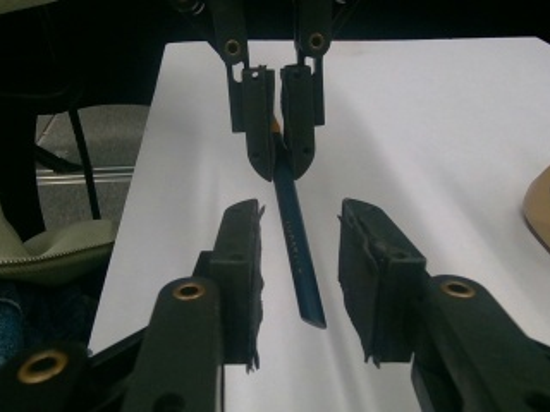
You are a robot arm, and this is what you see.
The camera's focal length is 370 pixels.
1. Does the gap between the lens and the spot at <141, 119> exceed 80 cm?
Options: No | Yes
Yes
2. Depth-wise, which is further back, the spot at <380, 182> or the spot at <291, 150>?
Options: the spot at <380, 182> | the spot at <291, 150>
the spot at <380, 182>
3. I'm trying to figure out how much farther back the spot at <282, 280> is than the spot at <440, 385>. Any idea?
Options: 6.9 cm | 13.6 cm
13.6 cm
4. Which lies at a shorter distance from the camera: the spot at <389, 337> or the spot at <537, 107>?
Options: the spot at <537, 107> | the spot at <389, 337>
the spot at <389, 337>
